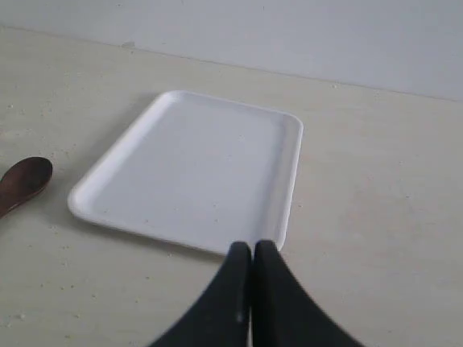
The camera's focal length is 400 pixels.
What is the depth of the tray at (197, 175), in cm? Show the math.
Real size ≈ 19.5 cm
Edges: (107, 151), (291, 191)
Size in the image = √((291 - 107)² + (191 - 151)²) = 188 px
Distance = focal length × real size / size in the image = 400 × 19.5 / 188 = 41.5 cm
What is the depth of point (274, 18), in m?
0.61
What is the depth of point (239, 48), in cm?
64.5
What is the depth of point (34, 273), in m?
0.30
